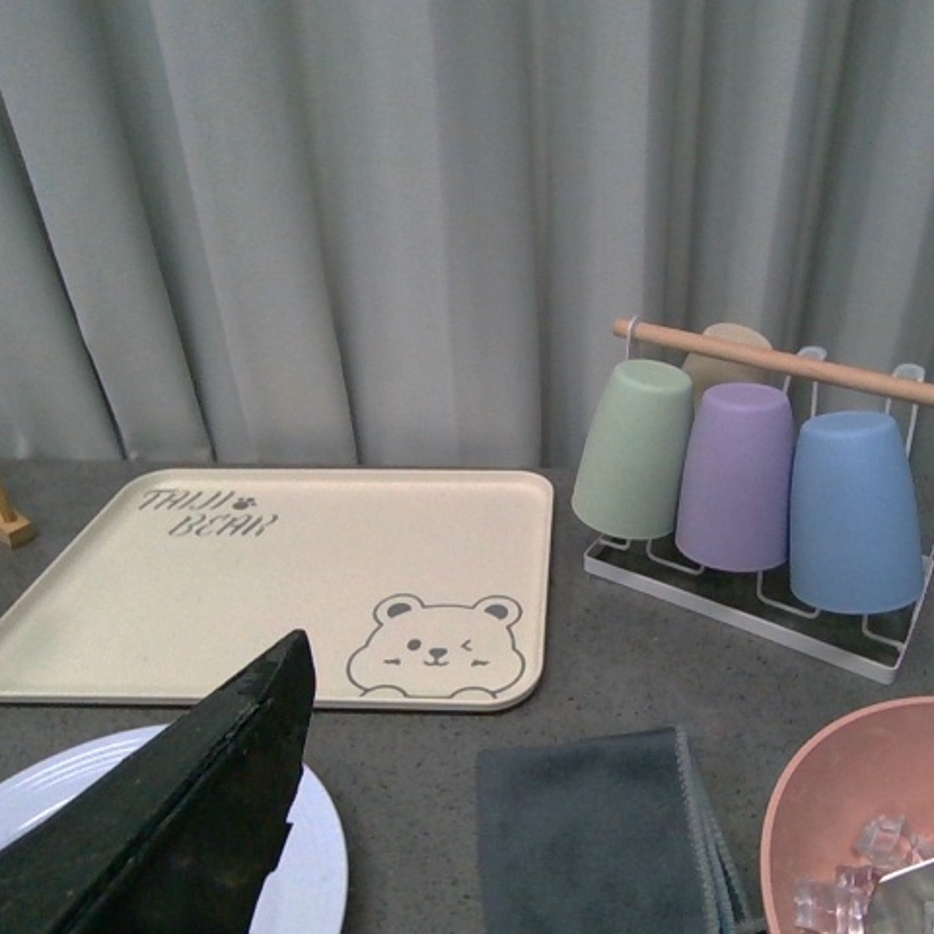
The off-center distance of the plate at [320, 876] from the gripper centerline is 11.6 cm to the left.
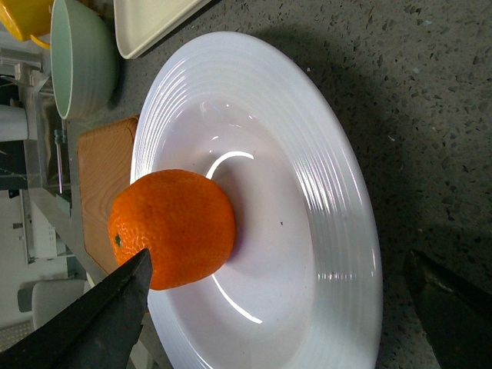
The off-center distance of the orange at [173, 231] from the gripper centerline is 4.6 cm to the left.
